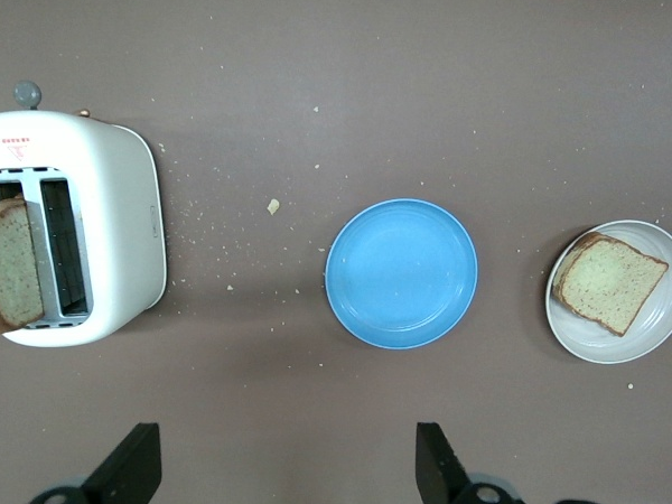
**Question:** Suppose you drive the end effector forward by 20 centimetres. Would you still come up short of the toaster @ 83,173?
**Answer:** yes

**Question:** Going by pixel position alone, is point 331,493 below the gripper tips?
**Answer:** Yes.

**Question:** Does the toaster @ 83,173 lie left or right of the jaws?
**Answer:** Left, judging by the image.

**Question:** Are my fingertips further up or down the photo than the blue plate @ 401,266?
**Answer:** The fingertips are further down in the photo.

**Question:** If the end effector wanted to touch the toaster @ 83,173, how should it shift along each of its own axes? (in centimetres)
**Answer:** You'd move 20.3 centimetres left, 12.8 centimetres up and 24.0 centimetres forward.

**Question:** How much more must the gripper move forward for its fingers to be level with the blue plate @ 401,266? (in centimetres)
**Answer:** 42.0 centimetres along the approach axis.

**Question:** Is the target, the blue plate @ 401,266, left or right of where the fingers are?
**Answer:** Right, no doubt.

